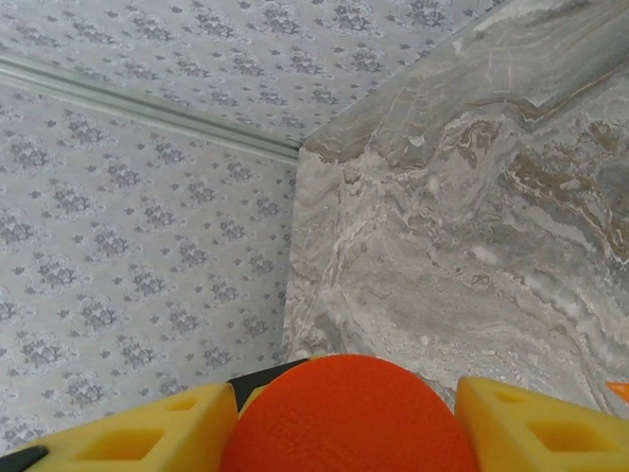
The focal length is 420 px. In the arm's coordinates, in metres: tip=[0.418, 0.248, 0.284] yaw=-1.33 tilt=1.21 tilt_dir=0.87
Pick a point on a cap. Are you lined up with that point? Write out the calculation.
Cap: pixel (345, 429)
Where the gripper would land if lowered vertically: (345, 400)
Offset right in the picture ≈ 0.008 m
Offset up in the picture ≈ -0.006 m
Picture right, in the arm's axes = (cos(yaw), sin(yaw)) = (cos(-1.33), sin(-1.33)) = (0.238, -0.971)
Picture up, in the arm's axes = (-sin(yaw), cos(yaw)) = (0.971, 0.238)
Move = offset right × picture right + offset up × picture up = 0.008 × (0.238, -0.971) + (-0.006) × (0.971, 0.238) = (-0.004, -0.009) m
Target = tip + move = (0.418, 0.248) + (-0.004, -0.009) = (0.414, 0.239) m
Distance to move = √((-0.004)² + (-0.009)²) = 0.010 m
Lined up (within 0.02 m)? 0.010 < 0.02, so yes
